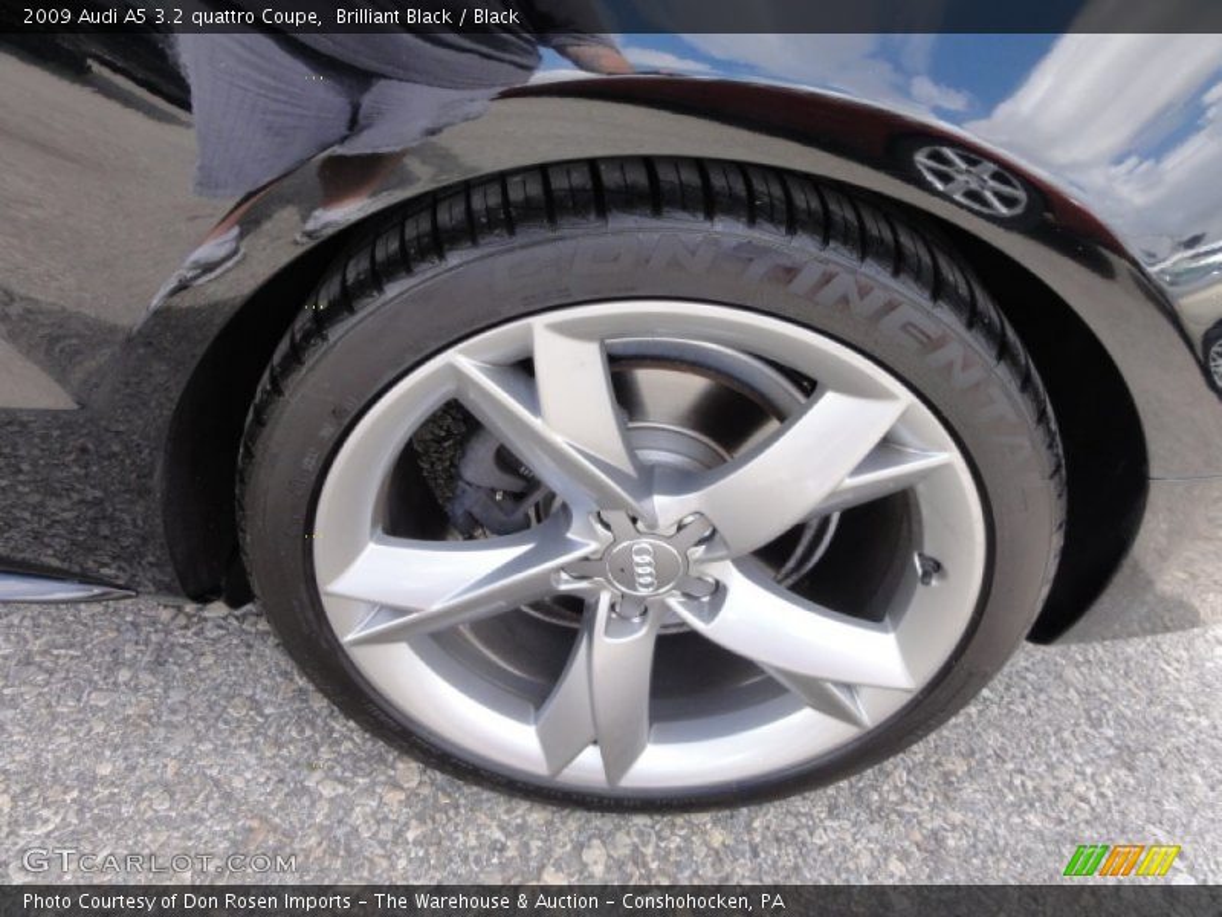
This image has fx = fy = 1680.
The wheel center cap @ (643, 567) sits 132.6 centimeters from the camera.
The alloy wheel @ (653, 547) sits 131.5 centimeters from the camera.
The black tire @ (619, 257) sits 118.9 centimeters from the camera.
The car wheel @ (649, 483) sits 130.5 centimeters from the camera.
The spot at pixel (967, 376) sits 122.2 centimeters from the camera.
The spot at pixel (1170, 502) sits 128.3 centimeters from the camera.
